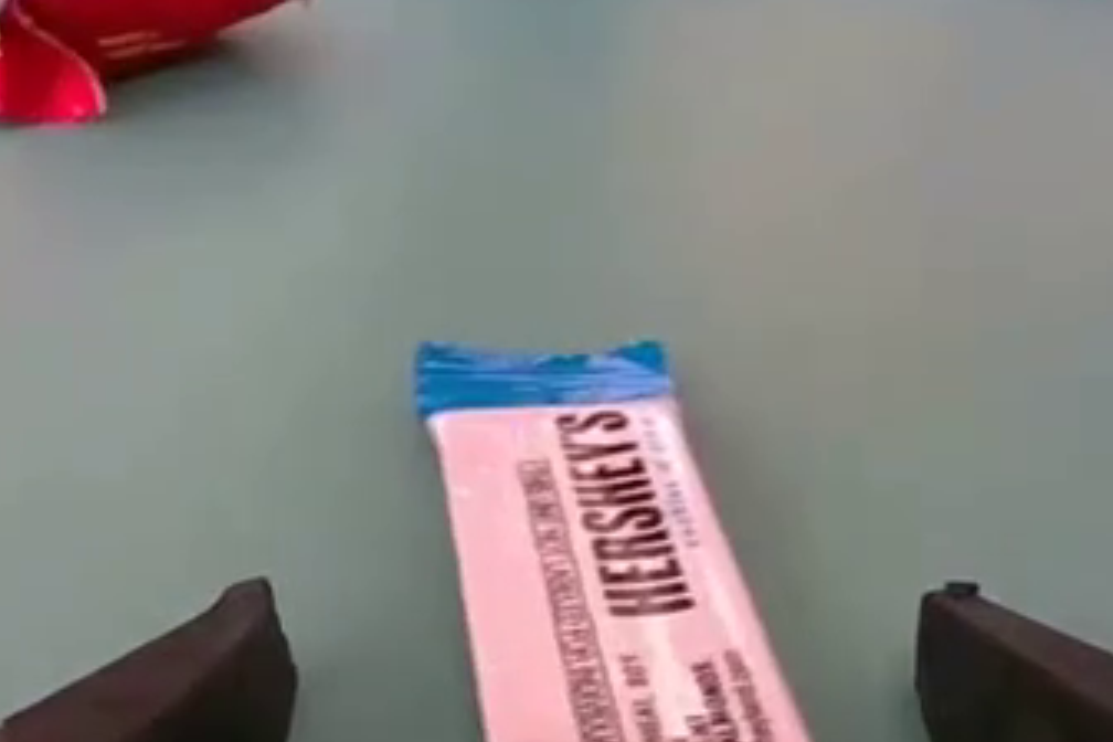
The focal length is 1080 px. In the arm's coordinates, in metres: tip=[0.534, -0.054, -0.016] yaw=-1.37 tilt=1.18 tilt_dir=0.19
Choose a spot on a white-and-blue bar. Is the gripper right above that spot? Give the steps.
White-and-blue bar: pixel (657, 700)
Spot straight below the gripper: (605, 638)
Offset right in the picture ≈ 0.003 m
Offset up in the picture ≈ -0.009 m
Picture right, in the arm's axes = (cos(yaw), sin(yaw)) = (cos(-1.37), sin(-1.37)) = (0.199, -0.980)
Picture up, in the arm's axes = (-sin(yaw), cos(yaw)) = (0.980, 0.199)
Move = offset right × picture right + offset up × picture up = 0.003 × (0.199, -0.980) + (-0.009) × (0.980, 0.199) = (-0.008, -0.005) m
Target = tip + move = (0.534, -0.054) + (-0.008, -0.005) = (0.526, -0.059) m
Length of the move = √((-0.008)² + (-0.005)²) = 0.009 m
Lined up (within 0.02 m)? 0.009 < 0.02, so yes
